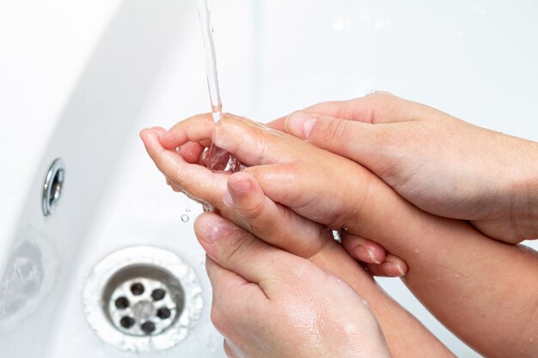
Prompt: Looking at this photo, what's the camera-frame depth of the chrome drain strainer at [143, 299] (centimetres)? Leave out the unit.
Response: 59.4

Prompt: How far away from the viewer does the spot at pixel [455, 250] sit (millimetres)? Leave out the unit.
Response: 552

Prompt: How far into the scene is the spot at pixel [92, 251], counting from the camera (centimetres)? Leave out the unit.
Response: 59.2

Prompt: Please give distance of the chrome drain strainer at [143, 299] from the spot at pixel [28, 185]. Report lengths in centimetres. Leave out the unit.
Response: 13.5

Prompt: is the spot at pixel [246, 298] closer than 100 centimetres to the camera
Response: yes

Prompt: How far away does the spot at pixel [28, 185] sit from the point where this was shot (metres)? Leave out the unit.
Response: 0.483

